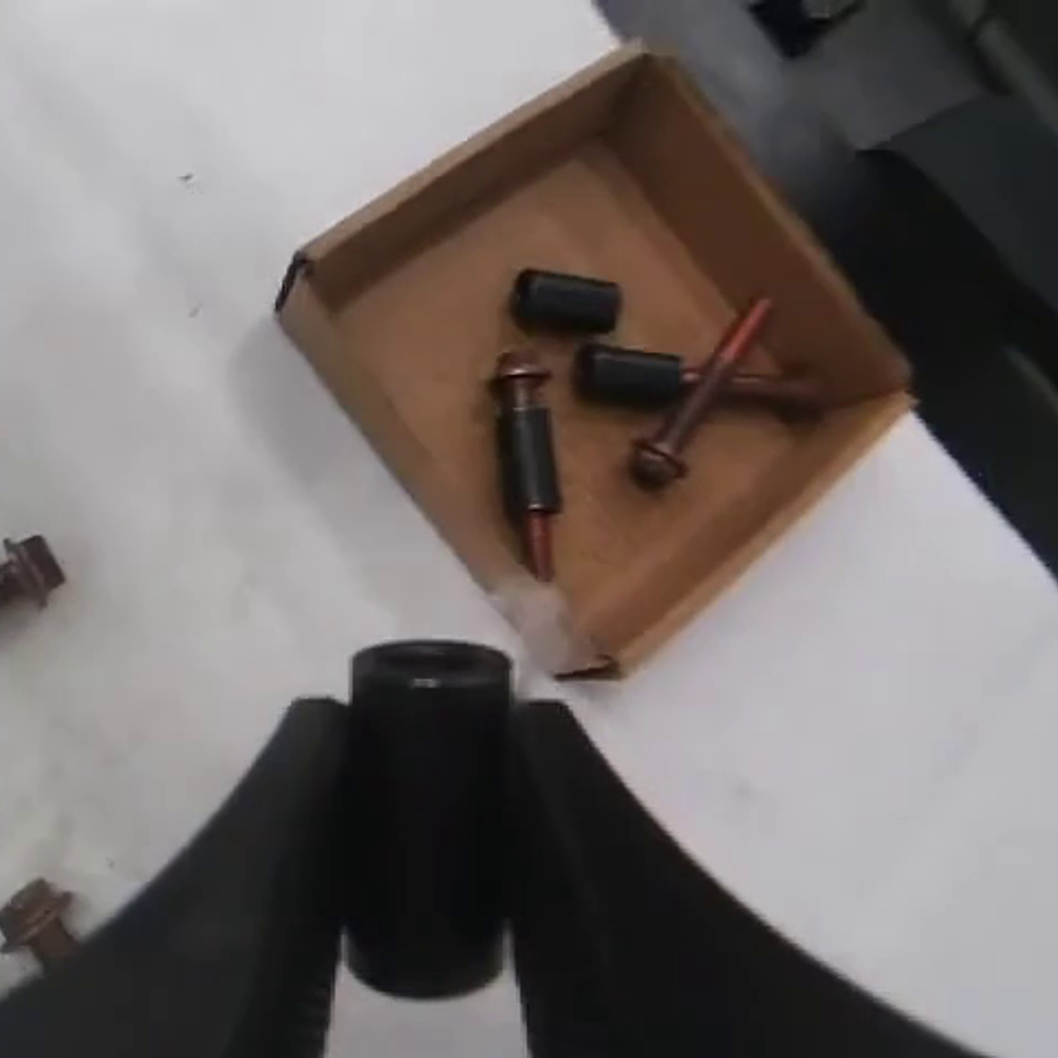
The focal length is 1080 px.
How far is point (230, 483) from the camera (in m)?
0.325
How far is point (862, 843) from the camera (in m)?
0.366
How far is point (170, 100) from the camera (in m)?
0.350
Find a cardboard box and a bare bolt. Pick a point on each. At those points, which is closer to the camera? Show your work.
Cardboard box: pixel (616, 177), depth ~ 40.2 cm
Bare bolt: pixel (31, 915), depth ~ 26.7 cm
Depths: 26.7 < 40.2
Closer: bare bolt
